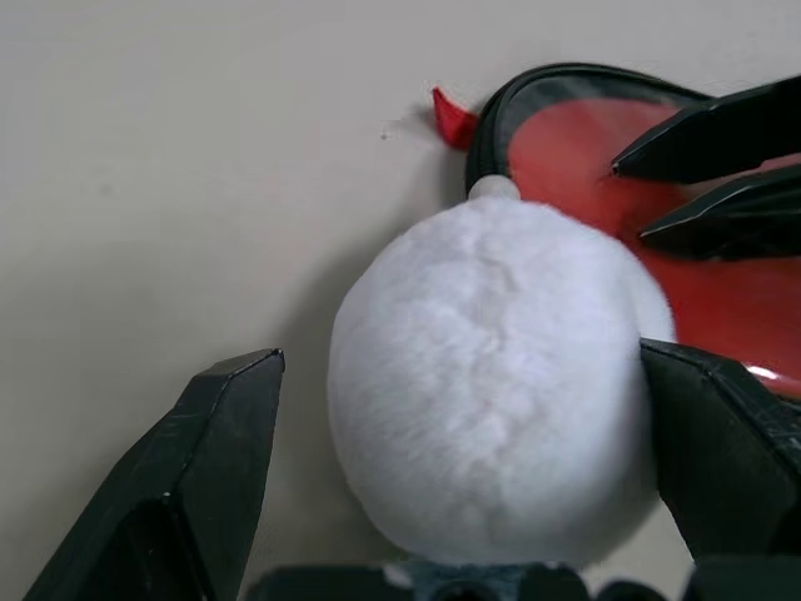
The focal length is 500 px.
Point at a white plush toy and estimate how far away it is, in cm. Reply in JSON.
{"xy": [493, 390], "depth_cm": 7.8}
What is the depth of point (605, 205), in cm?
17.2
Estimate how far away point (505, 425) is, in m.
0.08
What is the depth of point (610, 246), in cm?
10.5
